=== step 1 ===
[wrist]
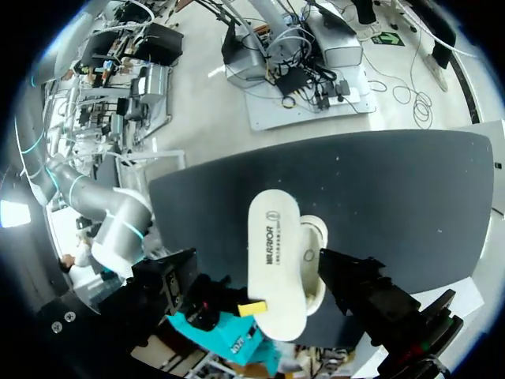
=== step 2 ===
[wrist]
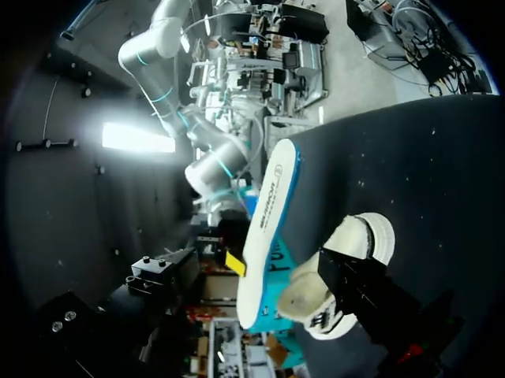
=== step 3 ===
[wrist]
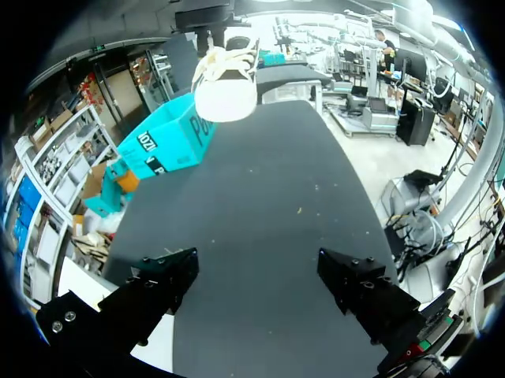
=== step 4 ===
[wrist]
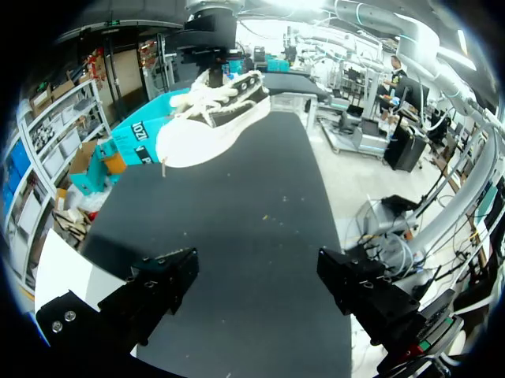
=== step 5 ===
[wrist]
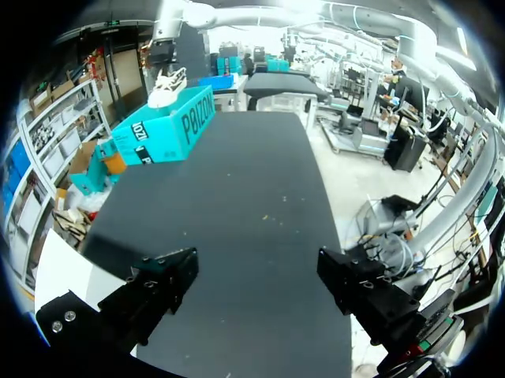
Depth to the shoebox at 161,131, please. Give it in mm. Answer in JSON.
{"estimate_mm": 402}
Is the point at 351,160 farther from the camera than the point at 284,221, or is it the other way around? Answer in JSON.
{"estimate": "point at 351,160"}
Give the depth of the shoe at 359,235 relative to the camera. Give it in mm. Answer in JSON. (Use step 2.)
{"estimate_mm": 159}
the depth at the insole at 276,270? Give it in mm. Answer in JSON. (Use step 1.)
{"estimate_mm": 199}
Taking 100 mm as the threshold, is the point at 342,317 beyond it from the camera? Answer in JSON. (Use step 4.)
{"estimate": true}
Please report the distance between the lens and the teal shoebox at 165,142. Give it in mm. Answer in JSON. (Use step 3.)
{"estimate_mm": 403}
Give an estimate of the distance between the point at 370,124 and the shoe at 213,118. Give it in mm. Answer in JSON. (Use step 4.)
{"estimate_mm": 2025}
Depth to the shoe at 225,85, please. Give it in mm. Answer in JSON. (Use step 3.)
{"estimate_mm": 184}
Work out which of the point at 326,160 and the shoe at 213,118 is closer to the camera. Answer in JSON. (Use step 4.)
{"estimate": "shoe at 213,118"}
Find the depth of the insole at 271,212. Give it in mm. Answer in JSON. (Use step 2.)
{"estimate_mm": 157}
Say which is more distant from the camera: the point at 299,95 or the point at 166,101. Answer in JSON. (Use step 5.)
{"estimate": "point at 299,95"}
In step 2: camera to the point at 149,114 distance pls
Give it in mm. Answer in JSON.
{"estimate_mm": 2587}
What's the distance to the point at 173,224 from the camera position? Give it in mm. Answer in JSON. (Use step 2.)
{"estimate_mm": 4646}
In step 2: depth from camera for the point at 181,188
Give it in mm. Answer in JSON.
{"estimate_mm": 4826}
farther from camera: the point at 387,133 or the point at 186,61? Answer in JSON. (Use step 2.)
{"estimate": "point at 186,61"}
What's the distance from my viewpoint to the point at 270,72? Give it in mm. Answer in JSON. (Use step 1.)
{"estimate_mm": 797}
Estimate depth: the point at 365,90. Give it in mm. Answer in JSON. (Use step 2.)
{"estimate_mm": 873}
